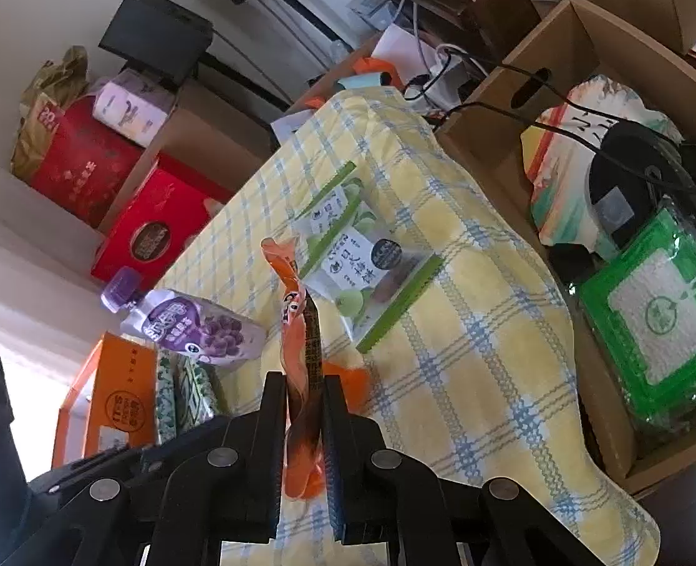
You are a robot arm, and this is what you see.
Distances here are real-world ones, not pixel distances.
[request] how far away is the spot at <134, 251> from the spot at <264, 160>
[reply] 34.9 centimetres
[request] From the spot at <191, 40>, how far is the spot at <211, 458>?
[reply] 85.3 centimetres
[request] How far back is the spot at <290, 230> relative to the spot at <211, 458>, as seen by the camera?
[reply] 24.7 centimetres
